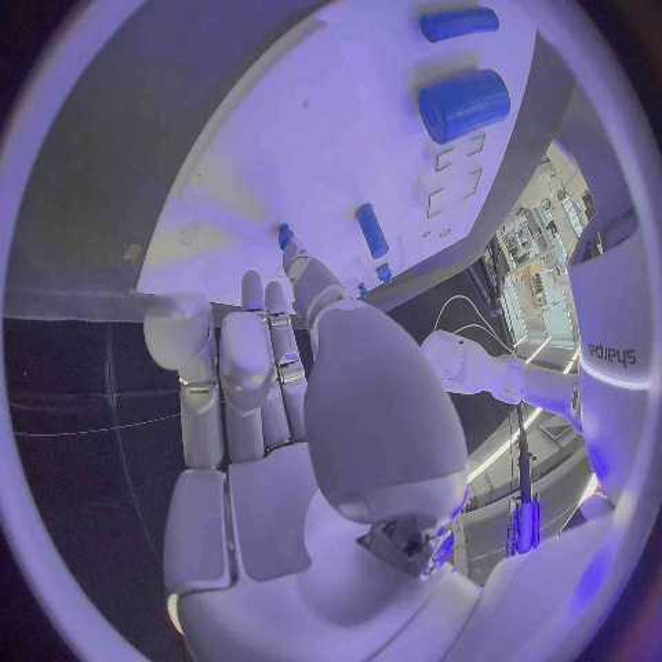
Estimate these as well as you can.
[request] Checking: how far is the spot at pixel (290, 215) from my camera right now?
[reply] Roughly 141 mm.
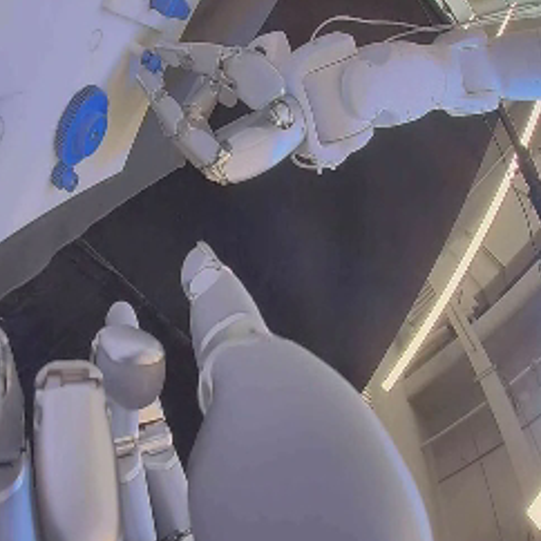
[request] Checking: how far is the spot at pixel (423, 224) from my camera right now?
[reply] Roughly 1185 mm.
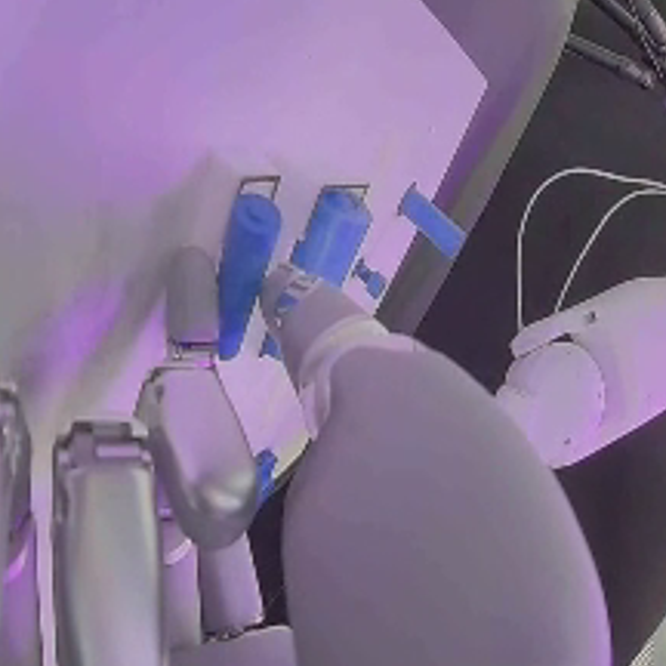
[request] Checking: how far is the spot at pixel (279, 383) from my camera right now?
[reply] Roughly 269 mm.
